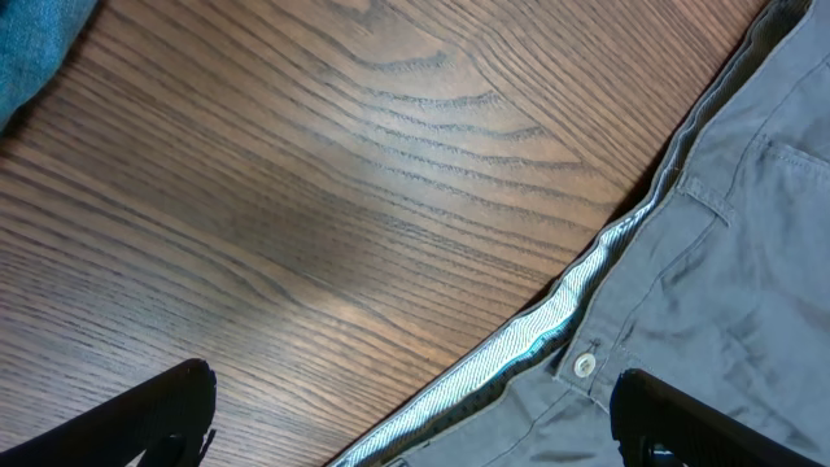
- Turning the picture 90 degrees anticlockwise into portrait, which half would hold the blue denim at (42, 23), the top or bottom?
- bottom
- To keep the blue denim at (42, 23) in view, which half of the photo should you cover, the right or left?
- right
